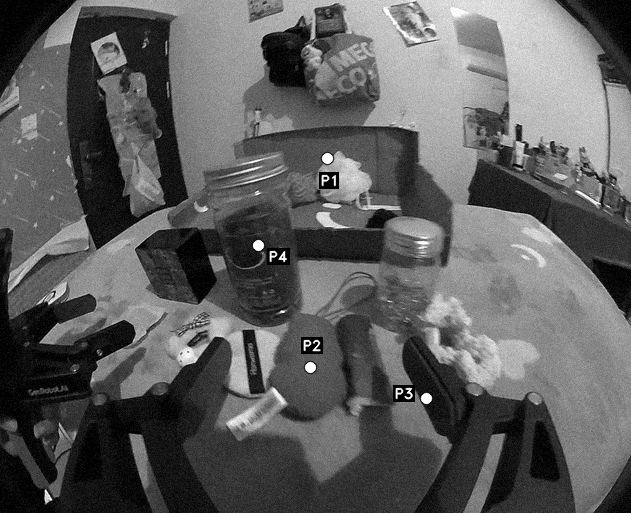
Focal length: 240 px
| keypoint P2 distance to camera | 4.9 inches |
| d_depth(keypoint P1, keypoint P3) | 14.3 inches |
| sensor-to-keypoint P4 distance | 6.1 inches |
